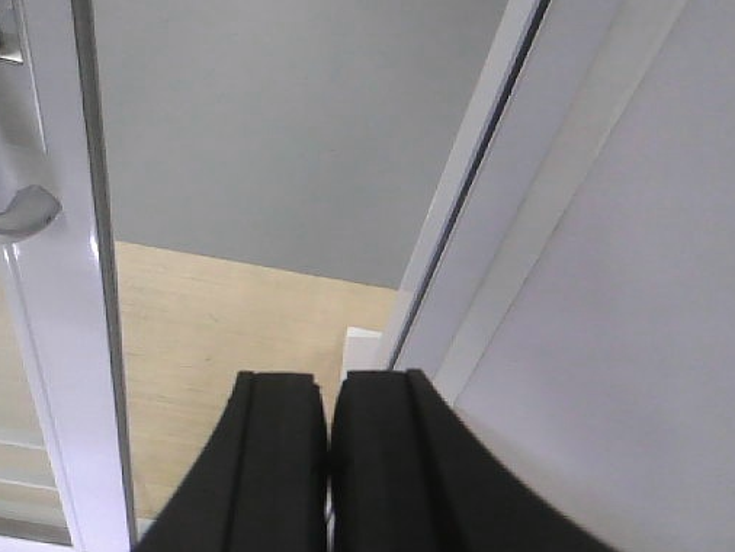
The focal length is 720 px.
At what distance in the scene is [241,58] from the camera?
1947 millimetres

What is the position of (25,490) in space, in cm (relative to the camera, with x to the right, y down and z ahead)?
(-42.8, 26.7, 90.4)

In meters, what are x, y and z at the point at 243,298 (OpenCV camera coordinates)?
(-0.256, 0.046, 1.472)

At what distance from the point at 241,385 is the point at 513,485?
0.139 feet

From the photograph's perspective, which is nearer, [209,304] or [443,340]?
[443,340]

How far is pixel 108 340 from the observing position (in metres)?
0.59

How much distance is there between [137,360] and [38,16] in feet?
3.37

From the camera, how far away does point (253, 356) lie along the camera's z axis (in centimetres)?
138.4

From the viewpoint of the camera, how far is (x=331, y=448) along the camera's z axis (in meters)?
0.10

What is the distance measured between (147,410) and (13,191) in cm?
84.5

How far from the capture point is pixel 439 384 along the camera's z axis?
2.179 ft

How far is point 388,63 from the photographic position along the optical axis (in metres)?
2.08

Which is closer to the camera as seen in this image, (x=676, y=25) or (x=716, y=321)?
(x=676, y=25)

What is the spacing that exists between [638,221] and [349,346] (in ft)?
3.36

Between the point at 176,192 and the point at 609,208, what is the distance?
1.28 meters

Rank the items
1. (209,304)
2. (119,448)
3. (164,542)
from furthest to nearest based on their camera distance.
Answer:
(209,304) → (119,448) → (164,542)

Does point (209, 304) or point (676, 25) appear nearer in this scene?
point (676, 25)

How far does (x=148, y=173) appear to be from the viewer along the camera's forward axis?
1613 mm

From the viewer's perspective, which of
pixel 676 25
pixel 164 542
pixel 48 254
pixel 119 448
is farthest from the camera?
pixel 119 448

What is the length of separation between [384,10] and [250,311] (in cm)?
126.8

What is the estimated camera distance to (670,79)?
0.40 meters

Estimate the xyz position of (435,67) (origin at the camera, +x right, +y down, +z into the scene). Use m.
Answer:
(0.200, -0.621, 2.121)

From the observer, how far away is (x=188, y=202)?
1.59 metres
